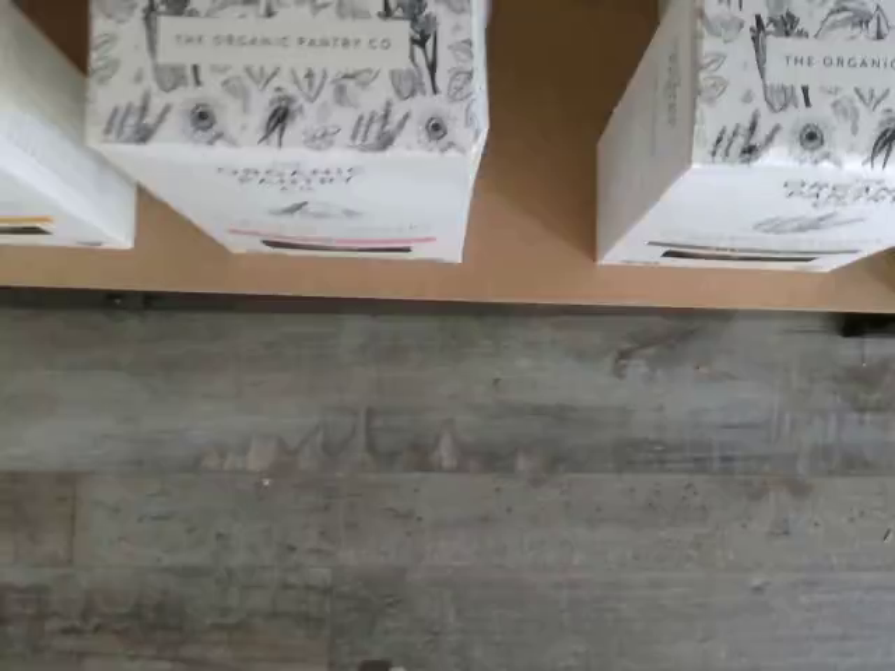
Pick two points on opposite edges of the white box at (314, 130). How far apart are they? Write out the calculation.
True span ~ 12.3 cm
Edges: (90, 130), (487, 130)
Span in the image = 487 - 90 = 397 px
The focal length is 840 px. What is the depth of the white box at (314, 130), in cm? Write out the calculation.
Depth = focal length * true span / span in the image = 840 * 12.3 / 397 = 26.0 cm
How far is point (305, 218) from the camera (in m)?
0.340
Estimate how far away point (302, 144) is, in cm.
26.3
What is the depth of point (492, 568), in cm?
49.9
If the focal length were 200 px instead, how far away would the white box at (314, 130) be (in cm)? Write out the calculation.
Depth = focal length * true span / span in the image = 200 * 12.3 / 397 = 6.2 cm
